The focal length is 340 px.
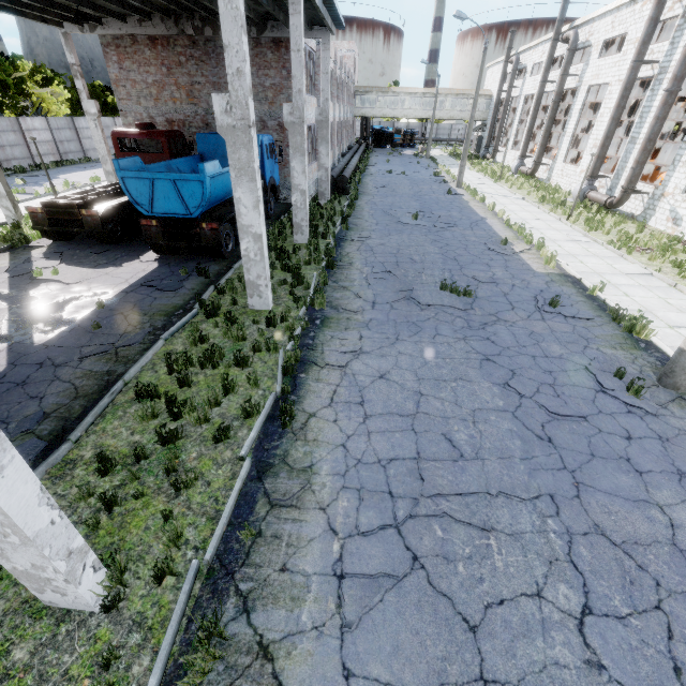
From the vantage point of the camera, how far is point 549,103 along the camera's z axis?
111 feet

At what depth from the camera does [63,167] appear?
30.4 m

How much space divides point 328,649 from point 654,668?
3313 mm

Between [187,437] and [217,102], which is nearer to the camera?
[187,437]

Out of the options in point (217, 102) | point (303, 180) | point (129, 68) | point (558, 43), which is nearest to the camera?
point (217, 102)

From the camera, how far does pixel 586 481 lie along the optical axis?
5.27 meters

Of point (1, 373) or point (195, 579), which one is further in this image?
point (1, 373)

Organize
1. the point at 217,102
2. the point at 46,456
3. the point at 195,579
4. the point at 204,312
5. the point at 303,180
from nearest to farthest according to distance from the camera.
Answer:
the point at 195,579, the point at 46,456, the point at 217,102, the point at 204,312, the point at 303,180

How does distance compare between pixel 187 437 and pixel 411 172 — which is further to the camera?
pixel 411 172

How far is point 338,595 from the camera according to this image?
3934 mm

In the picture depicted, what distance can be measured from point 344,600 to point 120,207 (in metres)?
16.3

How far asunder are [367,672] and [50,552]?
320cm

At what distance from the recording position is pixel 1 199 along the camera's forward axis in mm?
14719

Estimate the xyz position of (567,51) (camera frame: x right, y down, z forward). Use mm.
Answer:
(17247, -22351, 26344)

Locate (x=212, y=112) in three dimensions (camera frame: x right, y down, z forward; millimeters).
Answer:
(-7173, -12722, 18891)

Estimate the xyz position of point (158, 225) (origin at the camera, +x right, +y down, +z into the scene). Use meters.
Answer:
(-6.34, -4.03, 11.77)

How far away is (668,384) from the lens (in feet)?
23.4

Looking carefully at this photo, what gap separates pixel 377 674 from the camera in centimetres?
338

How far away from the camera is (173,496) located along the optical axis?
488 centimetres

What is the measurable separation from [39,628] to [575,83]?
39.8m

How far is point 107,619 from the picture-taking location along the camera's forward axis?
369 cm

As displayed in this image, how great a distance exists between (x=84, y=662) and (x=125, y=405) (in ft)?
12.6

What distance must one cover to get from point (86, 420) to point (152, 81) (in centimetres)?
2065
